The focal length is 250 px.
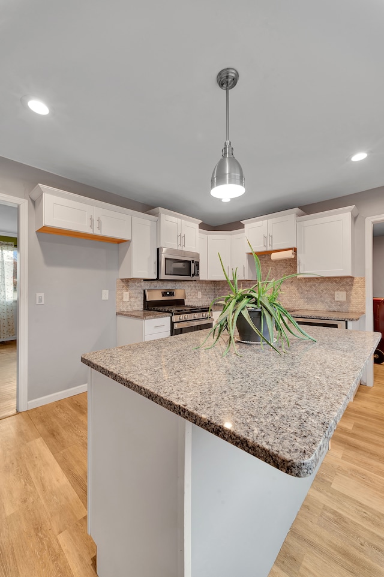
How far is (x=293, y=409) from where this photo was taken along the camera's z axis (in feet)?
1.86

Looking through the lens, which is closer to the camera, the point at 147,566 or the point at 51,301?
the point at 147,566

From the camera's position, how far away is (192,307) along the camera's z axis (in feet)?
11.6

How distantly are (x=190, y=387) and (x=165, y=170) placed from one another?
2.37 m

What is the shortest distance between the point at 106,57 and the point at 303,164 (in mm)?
1895

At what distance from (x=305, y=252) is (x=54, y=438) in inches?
128

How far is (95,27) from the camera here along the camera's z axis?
1.16 meters

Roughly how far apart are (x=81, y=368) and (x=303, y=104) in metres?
3.12

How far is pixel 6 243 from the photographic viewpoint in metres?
5.17

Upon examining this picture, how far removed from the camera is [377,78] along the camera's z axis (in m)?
1.43

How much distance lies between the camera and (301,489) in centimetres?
130

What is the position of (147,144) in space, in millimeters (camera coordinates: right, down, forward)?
(-369, -1208, 2070)

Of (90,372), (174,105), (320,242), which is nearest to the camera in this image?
(90,372)

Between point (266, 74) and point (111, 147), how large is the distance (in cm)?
132

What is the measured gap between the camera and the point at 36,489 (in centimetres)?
149

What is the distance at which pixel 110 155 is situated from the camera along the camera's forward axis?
2.24 meters

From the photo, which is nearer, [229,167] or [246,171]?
[229,167]

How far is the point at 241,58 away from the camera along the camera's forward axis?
4.26 feet

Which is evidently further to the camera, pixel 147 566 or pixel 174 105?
pixel 174 105

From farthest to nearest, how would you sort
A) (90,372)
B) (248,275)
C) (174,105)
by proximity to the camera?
(248,275) > (174,105) > (90,372)

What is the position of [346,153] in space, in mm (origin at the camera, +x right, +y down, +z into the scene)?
(1388, -1210, 2221)

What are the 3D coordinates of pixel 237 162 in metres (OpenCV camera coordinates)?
(0.26, -0.72, 1.40)

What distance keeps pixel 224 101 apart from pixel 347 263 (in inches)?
86.6
